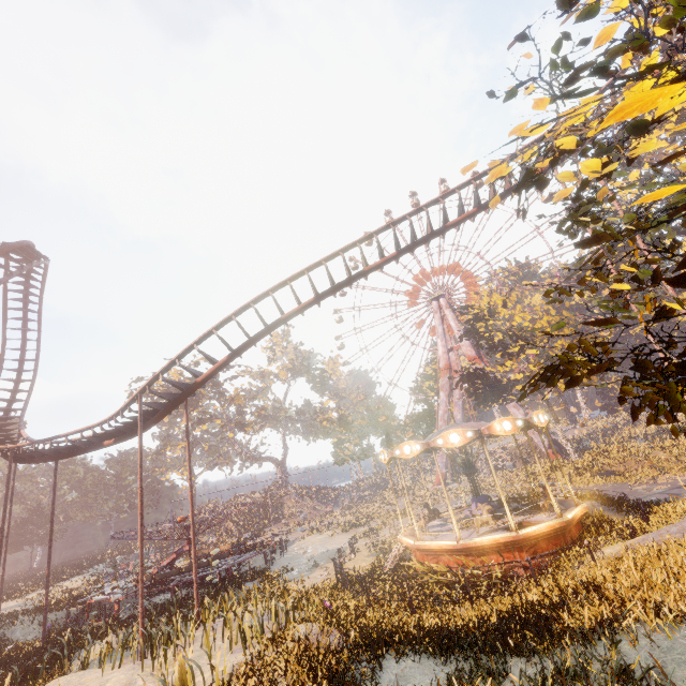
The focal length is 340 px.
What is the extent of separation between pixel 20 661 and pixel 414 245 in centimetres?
2572

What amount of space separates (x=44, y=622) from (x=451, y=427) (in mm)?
22398

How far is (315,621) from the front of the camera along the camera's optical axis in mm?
10492

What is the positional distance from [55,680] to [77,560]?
176 ft

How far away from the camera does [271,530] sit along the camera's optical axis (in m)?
42.7

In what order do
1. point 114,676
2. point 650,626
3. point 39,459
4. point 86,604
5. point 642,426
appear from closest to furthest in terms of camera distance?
point 650,626 < point 114,676 < point 39,459 < point 86,604 < point 642,426

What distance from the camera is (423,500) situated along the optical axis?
36500 mm

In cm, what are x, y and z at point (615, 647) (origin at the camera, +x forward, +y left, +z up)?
(508, -404, -452)

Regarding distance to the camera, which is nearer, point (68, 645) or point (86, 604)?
point (68, 645)

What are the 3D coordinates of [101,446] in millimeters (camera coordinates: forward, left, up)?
(18250, 12861, -5504)

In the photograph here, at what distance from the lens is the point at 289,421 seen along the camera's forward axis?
2616 inches

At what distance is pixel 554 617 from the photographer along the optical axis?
655 centimetres

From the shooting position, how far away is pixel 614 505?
50.7ft

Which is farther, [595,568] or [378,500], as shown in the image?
[378,500]

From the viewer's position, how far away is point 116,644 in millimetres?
14852

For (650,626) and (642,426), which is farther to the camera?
(642,426)

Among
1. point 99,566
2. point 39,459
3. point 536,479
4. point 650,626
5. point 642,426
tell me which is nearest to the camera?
point 650,626

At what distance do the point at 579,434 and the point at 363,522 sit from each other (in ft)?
169

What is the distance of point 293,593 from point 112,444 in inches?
469

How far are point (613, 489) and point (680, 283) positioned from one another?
97.5 ft

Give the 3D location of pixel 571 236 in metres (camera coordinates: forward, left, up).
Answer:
(3.75, -2.50, 1.17)

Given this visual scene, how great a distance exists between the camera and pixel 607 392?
184 ft

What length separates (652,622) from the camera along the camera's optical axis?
18.1ft
